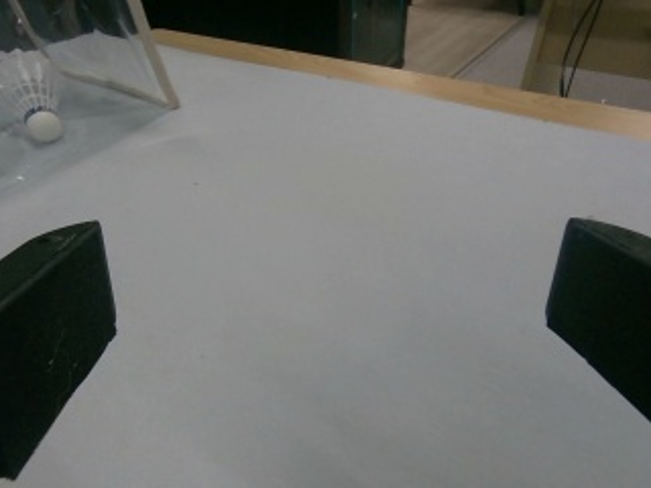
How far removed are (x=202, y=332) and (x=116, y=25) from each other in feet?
1.01

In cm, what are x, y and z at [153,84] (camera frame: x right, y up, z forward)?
(-16.2, 15.0, 40.5)

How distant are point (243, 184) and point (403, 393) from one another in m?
0.18

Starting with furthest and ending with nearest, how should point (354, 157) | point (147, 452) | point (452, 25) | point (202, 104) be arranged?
point (452, 25) > point (202, 104) > point (354, 157) > point (147, 452)

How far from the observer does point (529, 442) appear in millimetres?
171

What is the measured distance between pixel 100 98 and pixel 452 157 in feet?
1.13

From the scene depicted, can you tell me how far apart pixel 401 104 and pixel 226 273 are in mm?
235

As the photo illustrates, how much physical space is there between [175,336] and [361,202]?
0.466ft

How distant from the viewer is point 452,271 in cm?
24.0

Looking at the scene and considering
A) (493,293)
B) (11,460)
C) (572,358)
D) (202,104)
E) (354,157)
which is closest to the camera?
(11,460)

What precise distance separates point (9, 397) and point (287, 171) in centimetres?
27.1

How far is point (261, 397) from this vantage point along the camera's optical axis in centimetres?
18.7

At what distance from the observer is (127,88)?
42.9cm

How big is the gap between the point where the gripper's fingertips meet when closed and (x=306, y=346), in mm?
103

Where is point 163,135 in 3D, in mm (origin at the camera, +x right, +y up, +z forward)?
(-138, 93, 368)

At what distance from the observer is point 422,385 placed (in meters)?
0.19

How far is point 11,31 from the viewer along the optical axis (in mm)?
471

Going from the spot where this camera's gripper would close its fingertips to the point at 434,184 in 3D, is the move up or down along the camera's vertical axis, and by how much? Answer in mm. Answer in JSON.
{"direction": "up", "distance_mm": 47}

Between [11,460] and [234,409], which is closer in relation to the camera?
[11,460]

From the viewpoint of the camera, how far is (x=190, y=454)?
0.557ft

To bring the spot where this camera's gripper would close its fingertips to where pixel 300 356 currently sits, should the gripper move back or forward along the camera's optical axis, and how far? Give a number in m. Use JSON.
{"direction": "forward", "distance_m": 0.089}

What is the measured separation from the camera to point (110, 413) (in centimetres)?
18.3

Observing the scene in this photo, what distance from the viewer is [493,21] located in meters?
2.80

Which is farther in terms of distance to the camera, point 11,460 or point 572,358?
point 572,358

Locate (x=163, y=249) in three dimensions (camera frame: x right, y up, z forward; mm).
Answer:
(-97, -3, 260)

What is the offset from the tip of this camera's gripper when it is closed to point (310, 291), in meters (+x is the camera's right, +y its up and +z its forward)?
(-0.010, -0.019, 0.119)

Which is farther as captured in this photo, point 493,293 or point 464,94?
point 464,94
